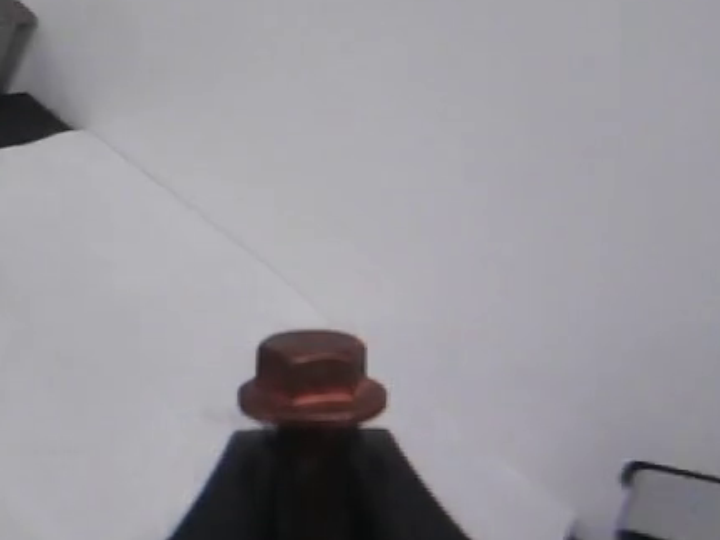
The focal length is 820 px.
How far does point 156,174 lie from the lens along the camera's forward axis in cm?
73.6

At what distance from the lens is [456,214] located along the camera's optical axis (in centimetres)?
65.2

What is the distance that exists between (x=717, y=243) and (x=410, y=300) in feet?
0.756

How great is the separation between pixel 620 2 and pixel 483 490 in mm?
390

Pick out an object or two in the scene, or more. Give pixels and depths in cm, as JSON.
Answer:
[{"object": "copper bolt", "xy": [311, 383], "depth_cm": 10.8}]

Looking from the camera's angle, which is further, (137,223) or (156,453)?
(137,223)

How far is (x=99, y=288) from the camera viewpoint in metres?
0.596

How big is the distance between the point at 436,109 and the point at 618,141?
13.1 cm

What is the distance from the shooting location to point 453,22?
604 millimetres

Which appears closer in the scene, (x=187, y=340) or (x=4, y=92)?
(x=187, y=340)

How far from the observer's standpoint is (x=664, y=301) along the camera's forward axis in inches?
24.52

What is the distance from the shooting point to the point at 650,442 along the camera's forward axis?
2.176 ft

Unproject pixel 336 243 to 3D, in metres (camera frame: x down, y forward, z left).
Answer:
(-0.023, 0.696, 0.020)

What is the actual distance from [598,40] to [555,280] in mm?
178

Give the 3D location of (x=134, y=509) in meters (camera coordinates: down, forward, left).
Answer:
(0.138, 0.472, 0.130)

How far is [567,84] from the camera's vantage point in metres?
0.593

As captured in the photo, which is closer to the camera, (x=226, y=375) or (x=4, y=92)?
(x=226, y=375)

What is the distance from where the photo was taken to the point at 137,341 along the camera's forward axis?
22.73 inches
